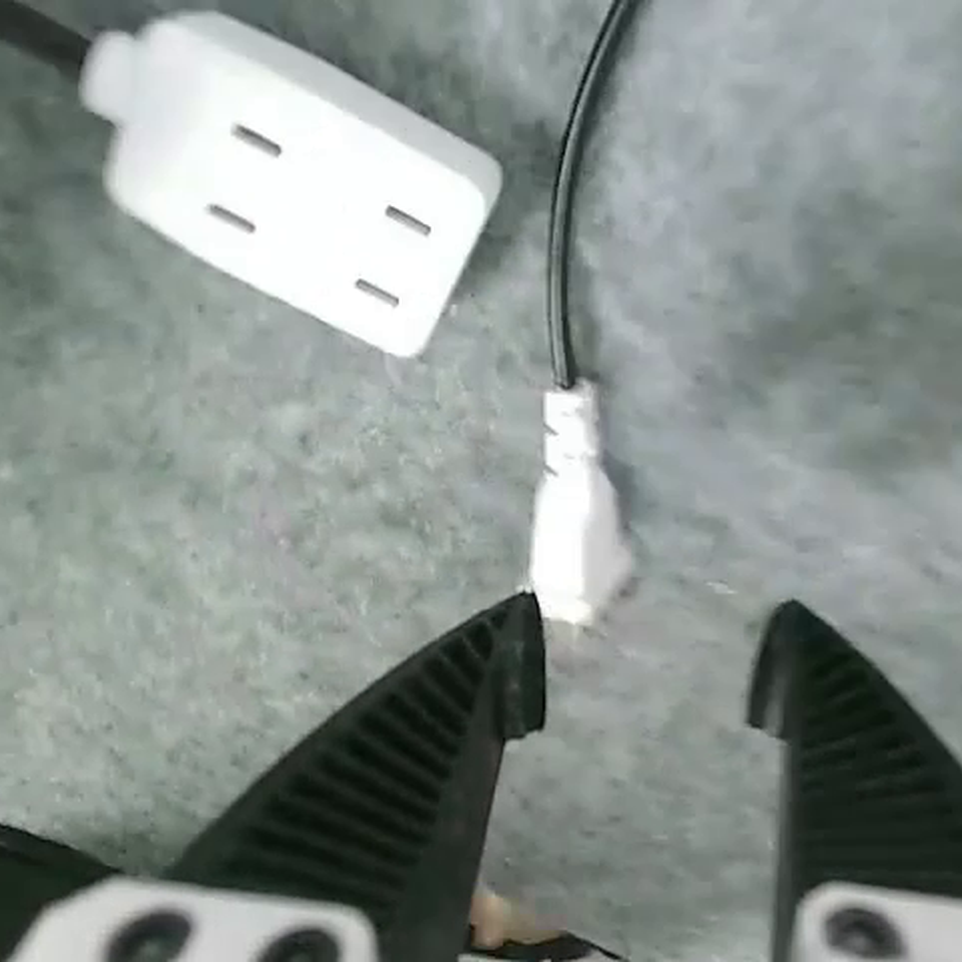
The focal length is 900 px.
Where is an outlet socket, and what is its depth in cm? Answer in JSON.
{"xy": [291, 177], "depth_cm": 11.6}
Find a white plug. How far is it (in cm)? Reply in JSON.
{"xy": [576, 512], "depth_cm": 15.8}
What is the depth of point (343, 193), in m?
0.117
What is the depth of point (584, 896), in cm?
23.0
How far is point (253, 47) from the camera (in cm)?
11.6
